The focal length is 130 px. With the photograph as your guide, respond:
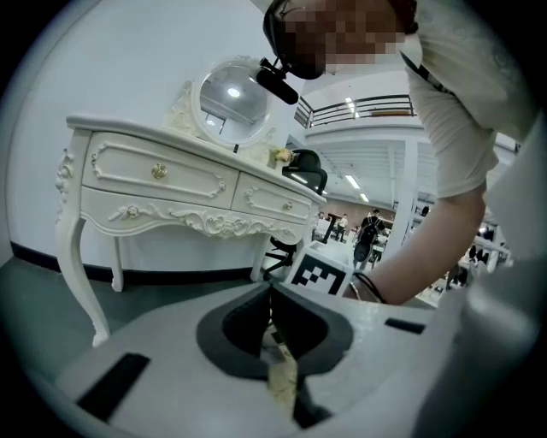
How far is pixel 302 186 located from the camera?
50.0 cm

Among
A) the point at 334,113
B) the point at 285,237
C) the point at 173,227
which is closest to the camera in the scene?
the point at 285,237

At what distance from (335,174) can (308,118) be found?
7.301ft

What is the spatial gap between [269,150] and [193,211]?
727mm

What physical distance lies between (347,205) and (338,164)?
2.61 m

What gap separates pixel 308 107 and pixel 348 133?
1.64m

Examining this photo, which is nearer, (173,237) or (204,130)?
(204,130)

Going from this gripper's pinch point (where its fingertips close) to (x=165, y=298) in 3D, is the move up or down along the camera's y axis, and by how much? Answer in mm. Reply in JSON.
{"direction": "down", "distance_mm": 408}

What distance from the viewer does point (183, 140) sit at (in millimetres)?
225

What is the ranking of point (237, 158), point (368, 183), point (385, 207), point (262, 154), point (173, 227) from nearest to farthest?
point (237, 158)
point (173, 227)
point (262, 154)
point (368, 183)
point (385, 207)

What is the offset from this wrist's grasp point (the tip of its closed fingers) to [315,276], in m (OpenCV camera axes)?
(0.040, 0.011, 0.024)

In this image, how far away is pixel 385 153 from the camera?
91.97 inches

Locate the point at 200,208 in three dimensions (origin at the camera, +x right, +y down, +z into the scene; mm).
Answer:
(-193, -29, 316)

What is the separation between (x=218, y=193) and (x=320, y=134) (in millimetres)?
3435

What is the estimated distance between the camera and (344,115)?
2.46 metres

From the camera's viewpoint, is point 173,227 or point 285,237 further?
point 173,227

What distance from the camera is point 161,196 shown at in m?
0.24

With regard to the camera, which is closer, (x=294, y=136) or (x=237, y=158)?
(x=237, y=158)

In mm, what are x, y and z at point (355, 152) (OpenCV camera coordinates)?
(2251, -1811, 2915)

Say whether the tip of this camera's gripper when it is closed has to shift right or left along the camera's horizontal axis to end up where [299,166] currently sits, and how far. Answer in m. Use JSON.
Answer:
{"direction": "right", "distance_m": 0.204}

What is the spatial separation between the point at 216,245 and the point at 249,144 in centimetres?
68.8

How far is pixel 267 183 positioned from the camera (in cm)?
42.3

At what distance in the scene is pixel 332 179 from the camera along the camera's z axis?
15.684ft

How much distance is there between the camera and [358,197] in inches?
206.92

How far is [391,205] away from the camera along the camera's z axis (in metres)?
4.68

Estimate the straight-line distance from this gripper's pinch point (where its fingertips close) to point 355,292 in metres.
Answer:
0.11

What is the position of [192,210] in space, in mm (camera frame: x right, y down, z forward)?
(-208, -22, 301)
